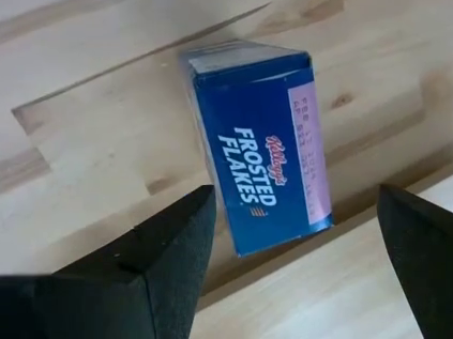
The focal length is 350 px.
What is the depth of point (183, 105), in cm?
22.8
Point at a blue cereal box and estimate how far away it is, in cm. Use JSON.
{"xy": [251, 77], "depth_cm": 11.2}
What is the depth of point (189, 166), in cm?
24.2
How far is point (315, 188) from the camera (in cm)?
13.1
